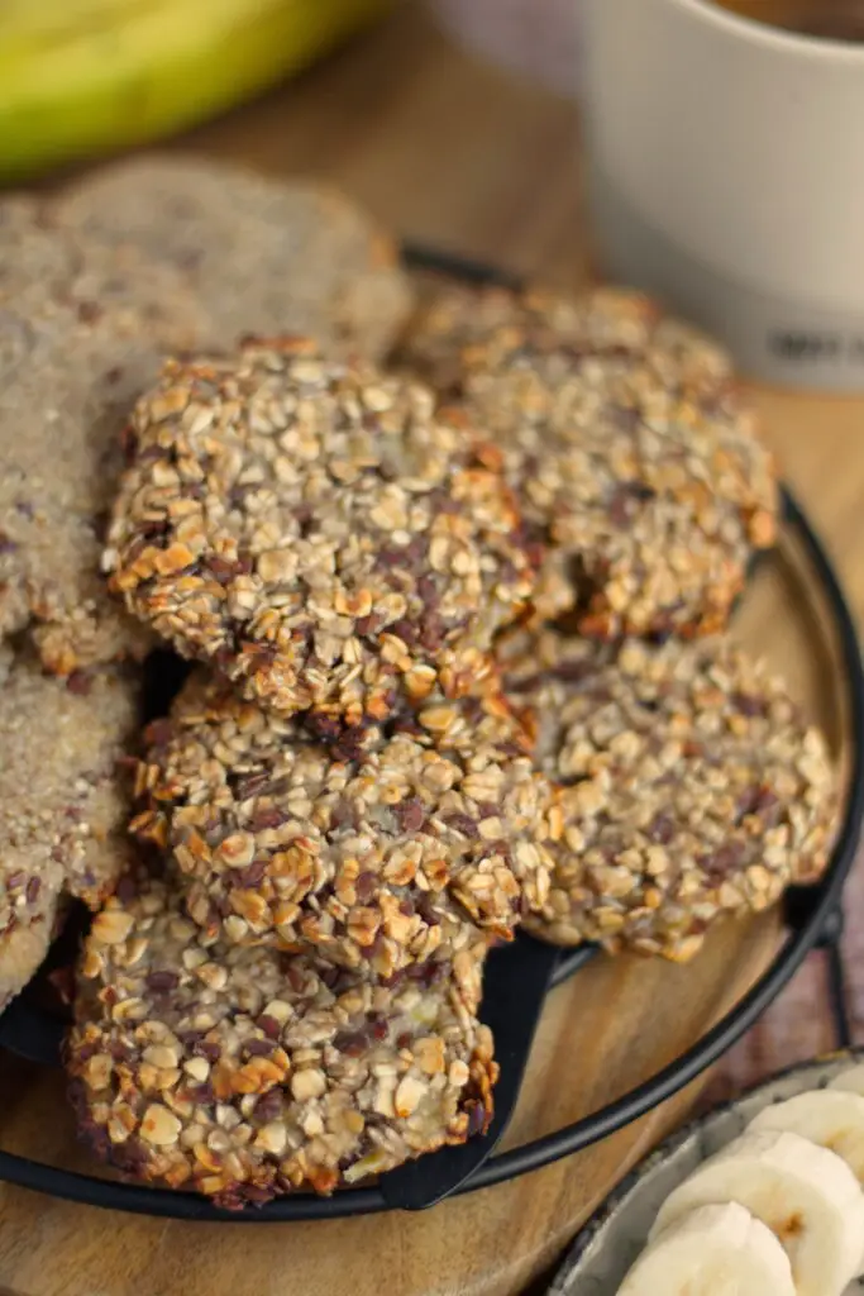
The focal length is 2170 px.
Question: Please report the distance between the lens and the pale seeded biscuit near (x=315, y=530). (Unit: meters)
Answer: Approx. 0.364 meters.

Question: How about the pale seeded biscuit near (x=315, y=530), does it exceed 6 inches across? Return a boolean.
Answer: False

